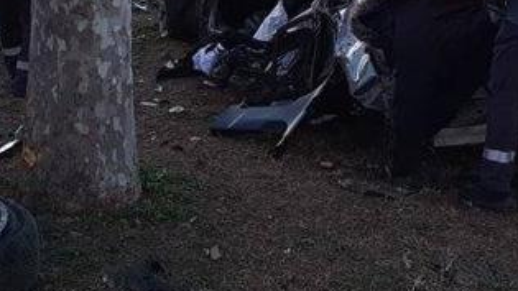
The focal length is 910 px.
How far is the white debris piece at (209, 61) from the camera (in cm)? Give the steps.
Edges: (218, 42), (202, 75)
Real size ≈ 26.4 cm
Size in the image = √((218 - 202)² + (75 - 42)²) = 37 px
Depth = focal length × real size / size in the image = 910 × 26.4 / 37 = 649.3 cm
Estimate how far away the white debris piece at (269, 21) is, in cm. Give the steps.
Edges: (283, 2), (253, 38)
Real size ≈ 31.4 cm
Size in the image = √((283 - 253)² + (38 - 2)²) = 47 px
Depth = focal length × real size / size in the image = 910 × 31.4 / 47 = 608.0 cm
